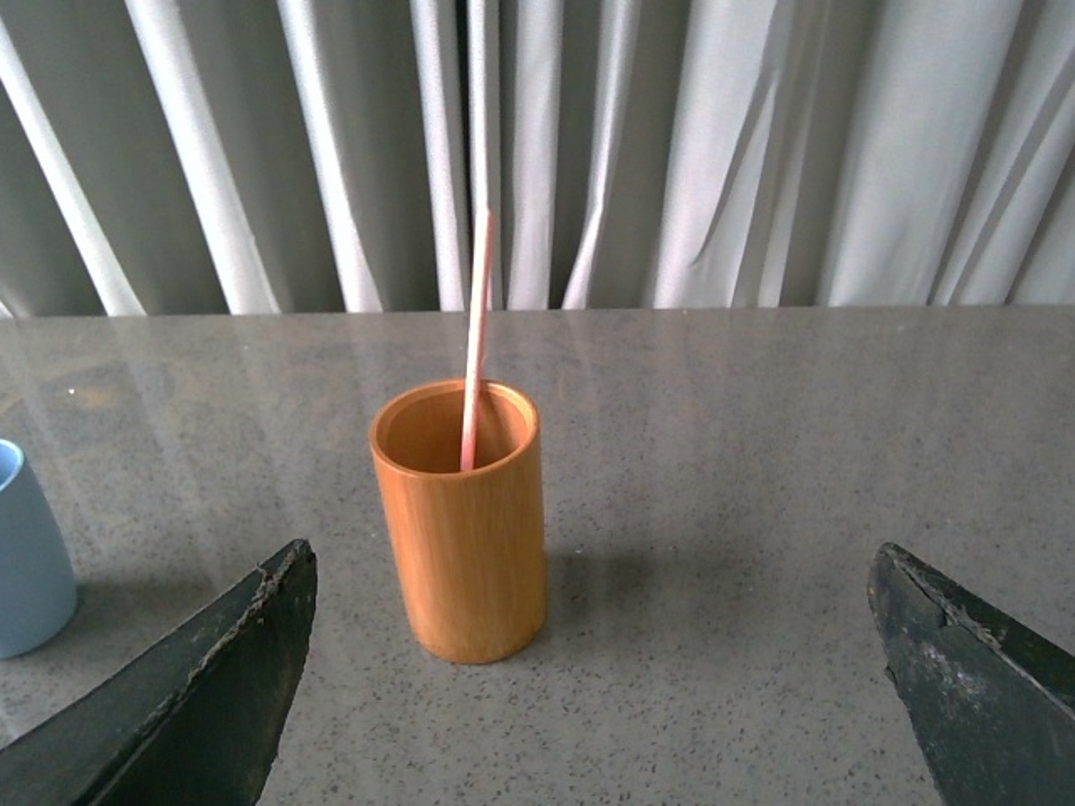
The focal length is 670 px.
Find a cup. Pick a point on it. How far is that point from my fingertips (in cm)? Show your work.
Where the fingertips would meet: pixel (589, 560), depth ≈ 10.0 cm
Cup: pixel (464, 529), depth ≈ 30.1 cm
Ahead = object depth − fingertip depth = 30.1 − 10.0 = 20.1 cm
Right of the fingertips ≈ -4.0 cm
Down from the fingertips ≈ 3.1 cm
Distance = √(ahead² + right² + down²) = √(20.1² + (-4.0)² + 3.1²) = 20.7 cm
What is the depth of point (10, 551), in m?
0.34
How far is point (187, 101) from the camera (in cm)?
59.0
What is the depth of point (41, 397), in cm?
59.1
